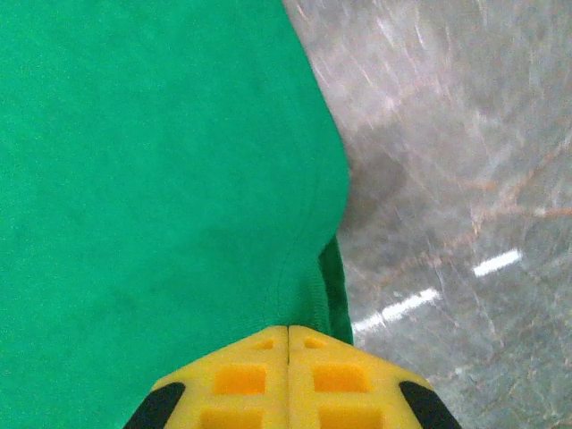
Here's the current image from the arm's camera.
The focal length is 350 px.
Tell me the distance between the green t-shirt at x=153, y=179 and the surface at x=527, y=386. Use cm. It comes to 20.1 centimetres.
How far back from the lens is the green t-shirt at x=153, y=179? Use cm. It's about 17.8 centimetres away.
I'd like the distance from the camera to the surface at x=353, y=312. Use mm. Looks like 167 millimetres.
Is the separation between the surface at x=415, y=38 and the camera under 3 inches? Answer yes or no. no
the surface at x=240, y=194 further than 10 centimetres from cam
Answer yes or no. yes
